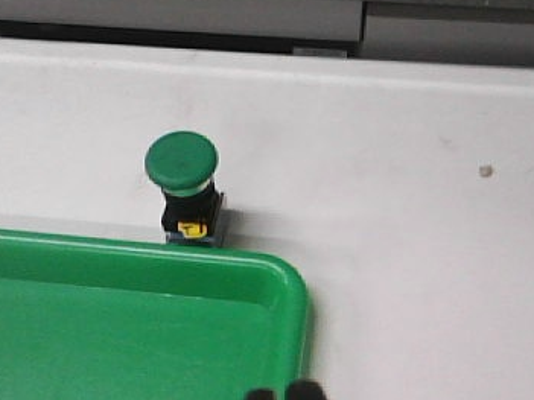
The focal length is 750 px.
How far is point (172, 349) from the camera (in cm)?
41.1
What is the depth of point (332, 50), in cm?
53.6
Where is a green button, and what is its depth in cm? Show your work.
Pixel: (181, 158)
Endpoints: (145, 161), (216, 161)
Span in pixels = 216 - 145 = 71 px
Actual span ≈ 3.7 cm
Distance from the camera = focal length × actual span / span in pixels = 750 × 3.7 / 71 = 39.1 cm
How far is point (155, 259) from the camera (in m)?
0.41
